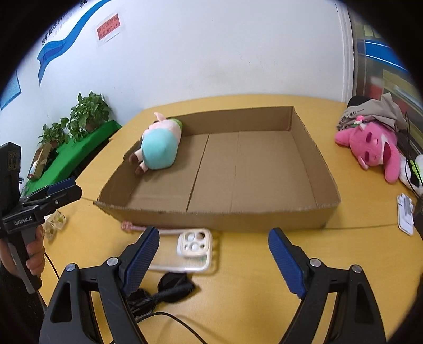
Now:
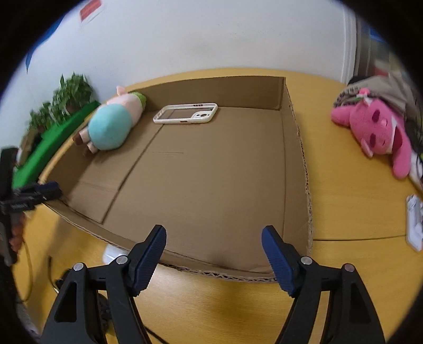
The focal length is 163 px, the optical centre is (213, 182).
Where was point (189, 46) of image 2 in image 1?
[207, 73]
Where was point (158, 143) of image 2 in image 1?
[206, 164]
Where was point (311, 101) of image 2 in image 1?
[317, 125]
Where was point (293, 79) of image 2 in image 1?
[301, 103]
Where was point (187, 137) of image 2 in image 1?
[230, 160]
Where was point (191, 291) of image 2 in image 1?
[256, 268]
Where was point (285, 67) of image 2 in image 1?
[293, 92]
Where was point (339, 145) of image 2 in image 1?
[341, 161]
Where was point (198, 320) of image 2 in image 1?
[264, 288]
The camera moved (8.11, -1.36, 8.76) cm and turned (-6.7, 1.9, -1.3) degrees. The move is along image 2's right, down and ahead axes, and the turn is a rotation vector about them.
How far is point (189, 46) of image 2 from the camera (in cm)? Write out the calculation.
In image 1: (207, 73)
Lens distortion: too large to triangulate
Depth ≈ 59.7 cm
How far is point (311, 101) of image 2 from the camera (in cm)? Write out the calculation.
In image 1: (317, 125)
Lens distortion: too large to triangulate
Depth ≈ 37.5 cm
